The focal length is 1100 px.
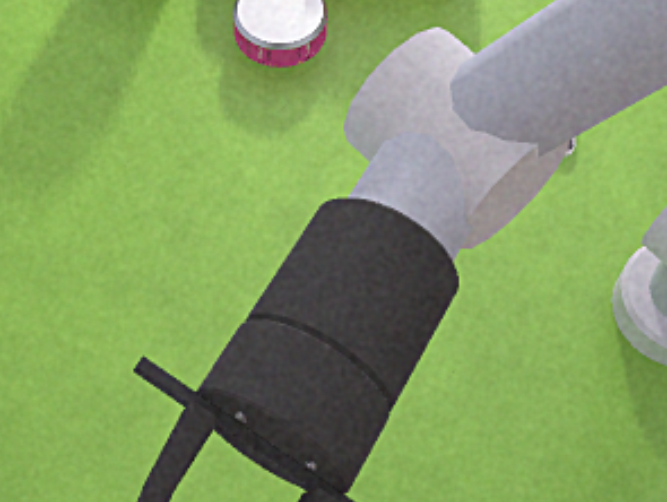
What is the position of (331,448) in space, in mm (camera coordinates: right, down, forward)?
(-1, 76, 436)

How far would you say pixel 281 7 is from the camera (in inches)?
38.31

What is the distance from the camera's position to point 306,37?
0.960 meters

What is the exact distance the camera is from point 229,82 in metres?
0.976

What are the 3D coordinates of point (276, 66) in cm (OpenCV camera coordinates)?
(-5.1, -16.5, 97.9)

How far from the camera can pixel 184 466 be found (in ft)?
1.437

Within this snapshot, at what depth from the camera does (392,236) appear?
0.470 meters

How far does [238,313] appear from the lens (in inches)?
34.47

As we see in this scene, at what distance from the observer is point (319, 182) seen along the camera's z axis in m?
0.933

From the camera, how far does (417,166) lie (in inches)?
19.58

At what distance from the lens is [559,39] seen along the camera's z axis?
46.4cm
